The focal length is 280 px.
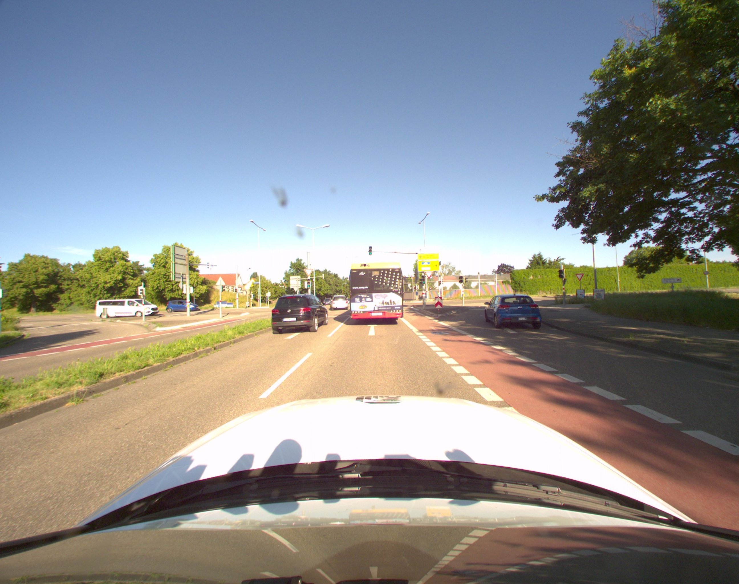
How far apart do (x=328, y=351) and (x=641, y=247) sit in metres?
13.1

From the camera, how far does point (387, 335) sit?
1010 cm

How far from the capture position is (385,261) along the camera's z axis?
42.6ft

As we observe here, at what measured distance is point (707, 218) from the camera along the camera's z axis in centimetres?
874

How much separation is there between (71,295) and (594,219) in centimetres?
7797

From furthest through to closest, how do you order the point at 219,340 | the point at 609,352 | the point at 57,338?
the point at 57,338
the point at 219,340
the point at 609,352

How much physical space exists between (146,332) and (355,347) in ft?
46.8

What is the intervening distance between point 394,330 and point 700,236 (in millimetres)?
13155

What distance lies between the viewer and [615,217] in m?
10.2

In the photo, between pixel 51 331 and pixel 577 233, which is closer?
pixel 577 233

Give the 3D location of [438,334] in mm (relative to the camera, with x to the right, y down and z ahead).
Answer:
(2380, 1620, 10231)

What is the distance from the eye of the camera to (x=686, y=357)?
6.00 meters

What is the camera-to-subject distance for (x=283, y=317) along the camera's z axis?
1096 centimetres

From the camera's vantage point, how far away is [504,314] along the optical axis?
11115 mm

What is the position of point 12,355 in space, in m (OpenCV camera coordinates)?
(-13.24, 2.35, 10.12)

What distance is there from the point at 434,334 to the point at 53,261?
83.1m

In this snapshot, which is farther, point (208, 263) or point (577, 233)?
point (208, 263)

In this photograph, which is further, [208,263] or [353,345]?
[208,263]

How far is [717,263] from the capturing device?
64797 mm

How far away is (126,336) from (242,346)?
9808 millimetres

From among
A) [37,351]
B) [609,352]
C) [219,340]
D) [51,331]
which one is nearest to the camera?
[609,352]

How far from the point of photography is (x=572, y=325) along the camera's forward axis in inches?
433

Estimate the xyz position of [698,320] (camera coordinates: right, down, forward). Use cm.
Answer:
(1122, 102, 959)
